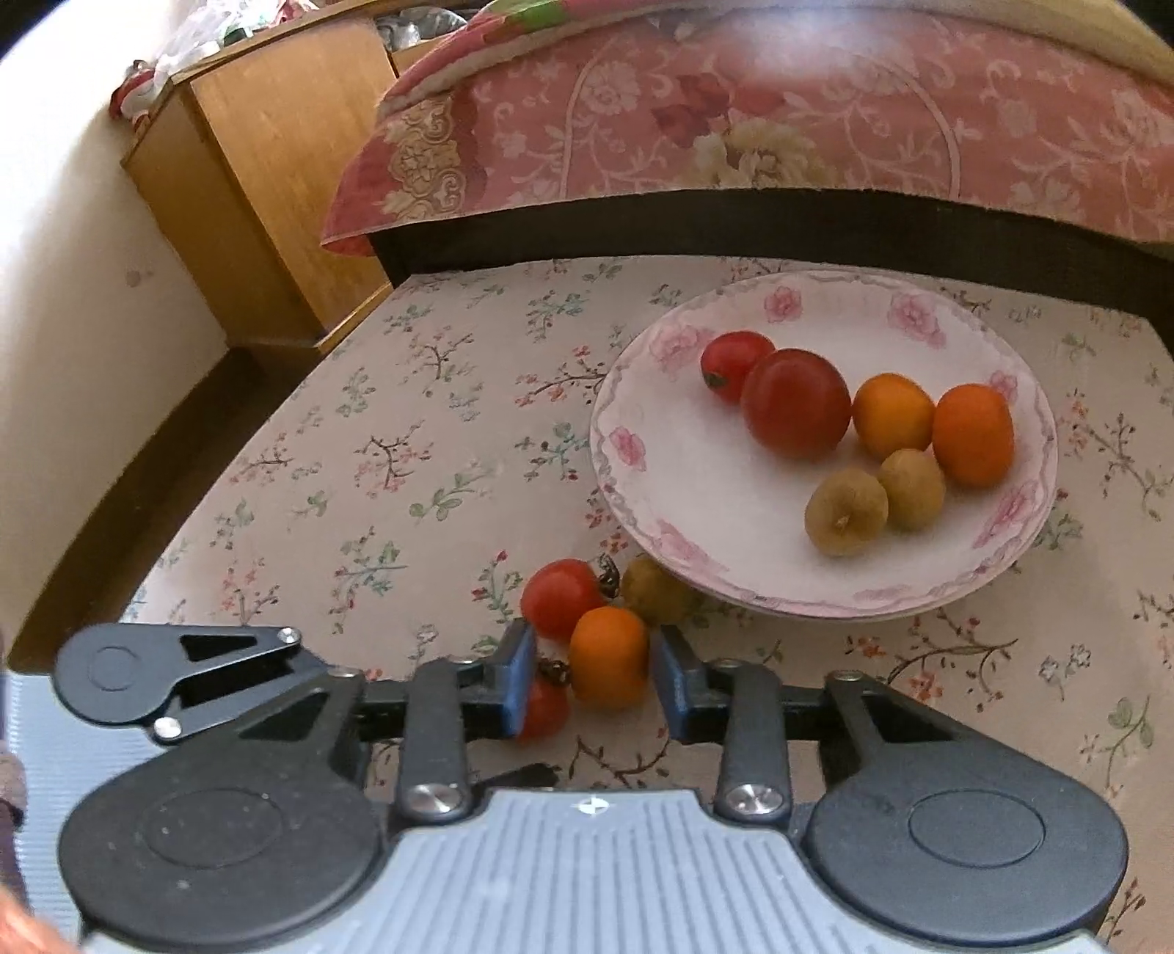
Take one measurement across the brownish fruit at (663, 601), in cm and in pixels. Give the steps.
Physical size ≈ 2.5 cm
Endpoints: (624, 574), (686, 617)
Size in pixels = sqrt((686 - 624)^2 + (617 - 574)^2) = 75 px
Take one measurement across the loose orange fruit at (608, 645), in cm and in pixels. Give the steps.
Physical size ≈ 2.8 cm
Endpoints: (605, 710), (611, 606)
Size in pixels = sqrt((611 - 605)^2 + (710 - 606)^2) = 104 px
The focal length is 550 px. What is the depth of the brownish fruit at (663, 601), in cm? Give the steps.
Distance = focal length * physical size / size in pixels = 550 * 2.5 / 75 = 18.3 cm
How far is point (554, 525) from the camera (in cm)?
22.9
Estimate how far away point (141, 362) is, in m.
0.818
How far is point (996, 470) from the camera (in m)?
0.151
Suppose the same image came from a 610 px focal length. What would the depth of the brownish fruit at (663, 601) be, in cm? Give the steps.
Distance = focal length * physical size / size in pixels = 610 * 2.5 / 75 = 20.3 cm
